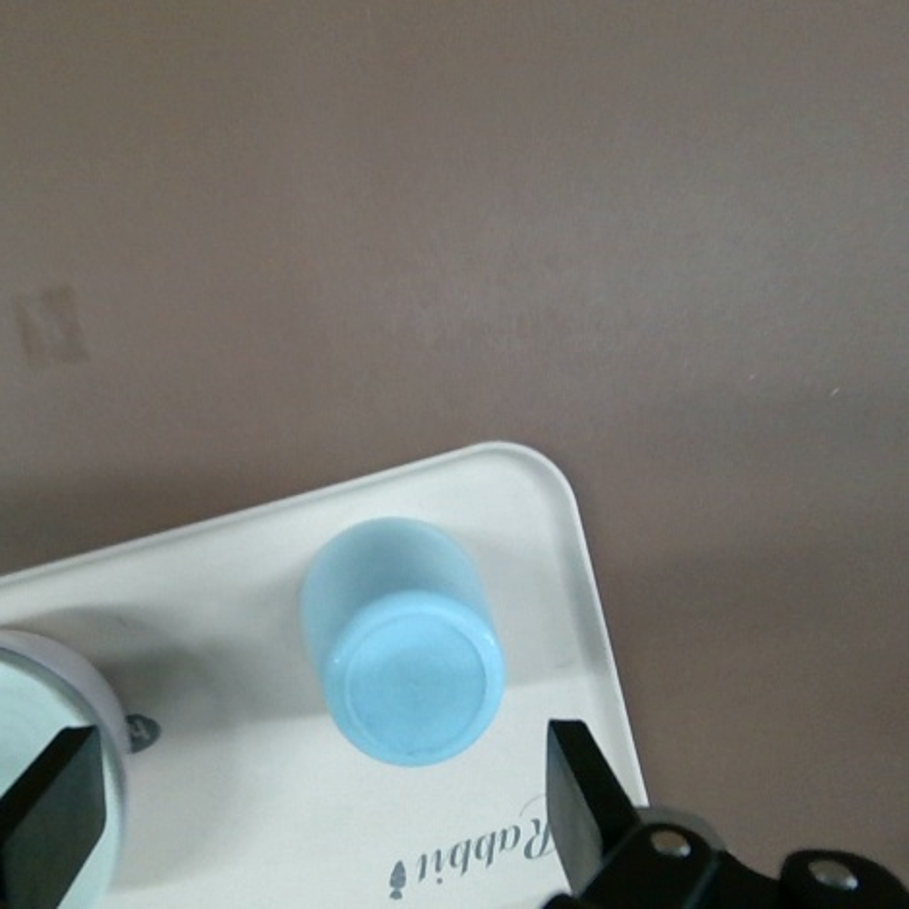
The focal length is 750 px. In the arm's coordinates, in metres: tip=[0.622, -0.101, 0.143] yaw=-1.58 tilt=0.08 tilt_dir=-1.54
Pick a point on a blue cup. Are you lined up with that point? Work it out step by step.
Blue cup: at (405, 656)
Going straight down, the gripper lands at: (325, 621)
Gap right in the image ≈ 0.024 m
Gap up in the image ≈ -0.007 m
Image right, in the arm's axes = (cos(yaw), sin(yaw)) = (cos(-1.58), sin(-1.58)) = (-0.009, -1.000)
Image up, in the arm's axes = (-sin(yaw), cos(yaw)) = (1.000, -0.009)
Move = gap right × image right + gap up × image up = 0.024 × (-0.009, -1.000) + (-0.007) × (1.000, -0.009) = (-0.007, -0.024) m
Target = tip + move = (0.622, -0.101) + (-0.007, -0.024) = (0.615, -0.125) m
Length of the move = √((-0.007)² + (-0.024)²) = 0.025 m
Lined up (within 0.02 m)? 0.025 ≥ 0.02, so no
